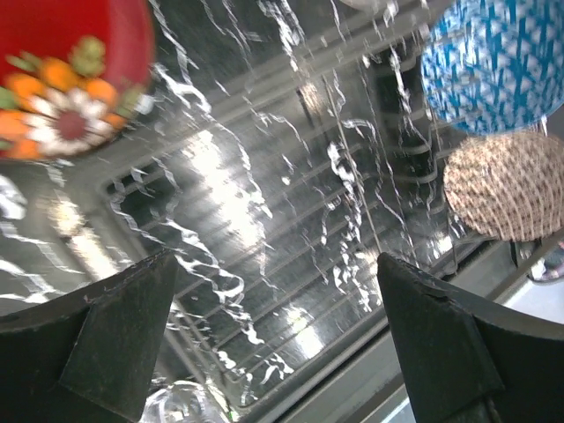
In the picture, is moving to the red lacquer bowl seen at (77,56) from the centre a move towards or away from the right edge? Answer: away from
Swinging the camera right or left: which one points it more away from the blue patterned bowl seen at (492,72)? Answer: left
